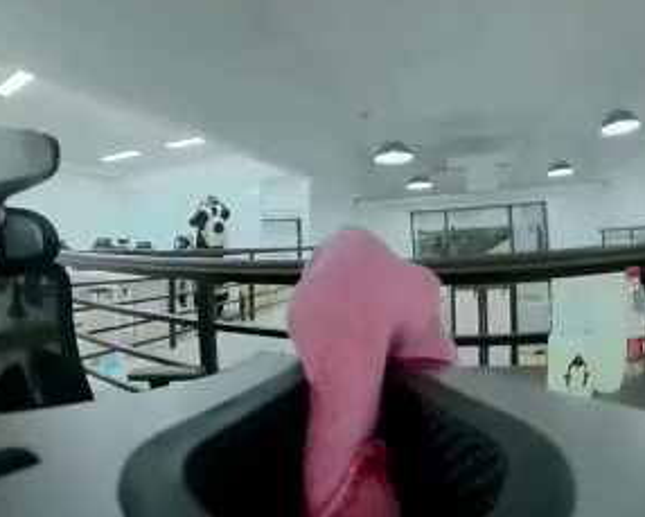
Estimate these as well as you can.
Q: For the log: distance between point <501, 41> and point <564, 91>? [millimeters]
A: Somewhere around 1890 mm.
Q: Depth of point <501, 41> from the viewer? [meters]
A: It's roughly 3.274 m from the lens.
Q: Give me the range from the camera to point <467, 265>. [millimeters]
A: Its depth is about 870 mm.
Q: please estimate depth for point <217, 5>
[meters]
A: Its depth is about 2.755 m.
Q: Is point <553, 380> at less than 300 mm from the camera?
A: no
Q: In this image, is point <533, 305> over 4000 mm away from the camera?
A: yes
